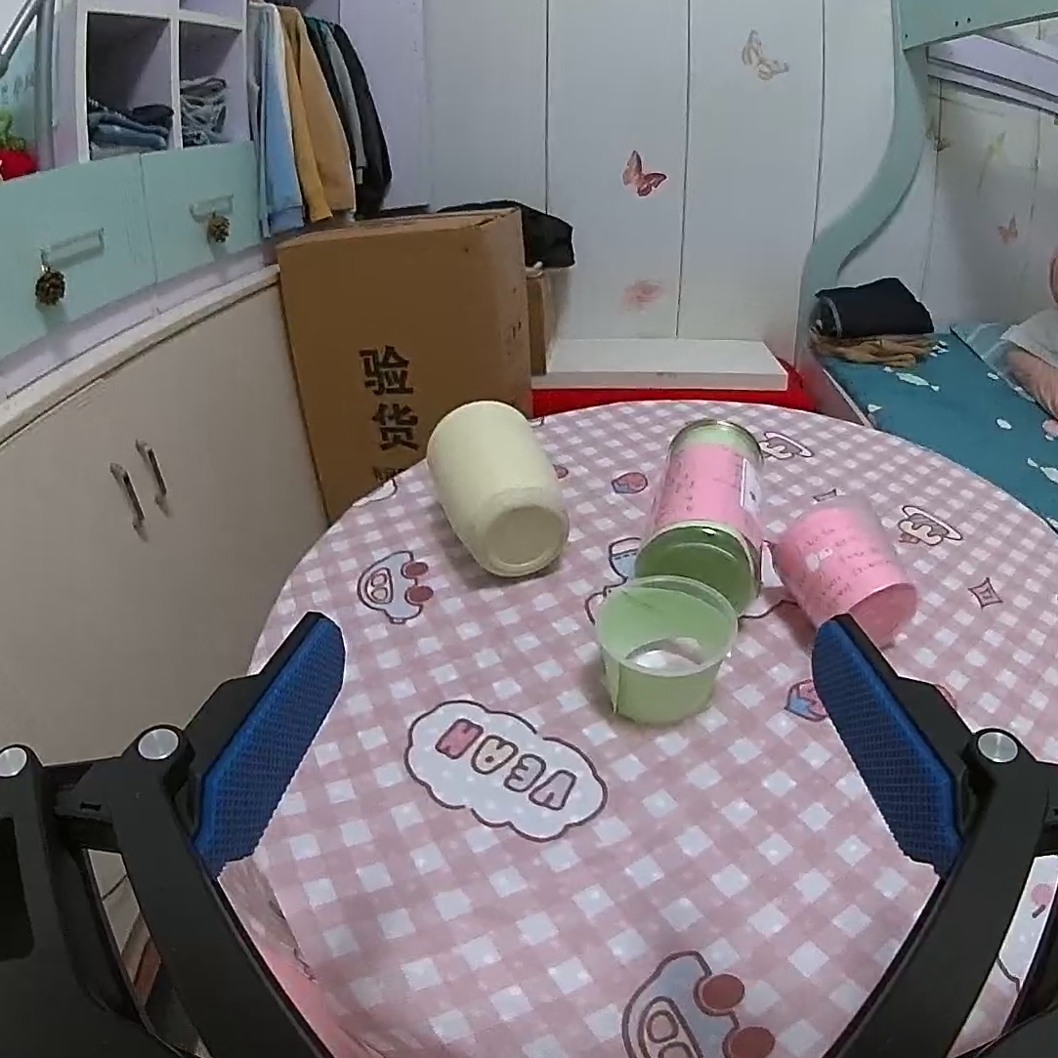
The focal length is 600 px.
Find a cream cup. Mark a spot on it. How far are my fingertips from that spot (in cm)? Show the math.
Where the fingertips would meet: pixel (577, 608), depth ≈ 13.1 cm
Cream cup: pixel (497, 500), depth ≈ 33.1 cm
Forward = object depth - fingertip depth = 33.1 - 13.1 = 20.0 cm
Right of the fingertips ≈ -4.5 cm
Down from the fingertips ≈ -0.8 cm
Distance = sqrt(forward^2 + right^2 + down^2) = sqrt(20.0^2 + (-4.5)^2 + (-0.8)^2) = 20.5 cm
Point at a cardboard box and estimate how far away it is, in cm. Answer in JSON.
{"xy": [412, 370], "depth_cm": 112.0}
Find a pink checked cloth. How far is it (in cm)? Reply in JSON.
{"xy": [578, 849], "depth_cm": 20.5}
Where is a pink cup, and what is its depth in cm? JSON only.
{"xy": [844, 571], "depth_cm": 27.9}
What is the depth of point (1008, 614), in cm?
29.8
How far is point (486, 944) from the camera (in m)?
0.165
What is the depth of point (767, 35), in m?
1.340
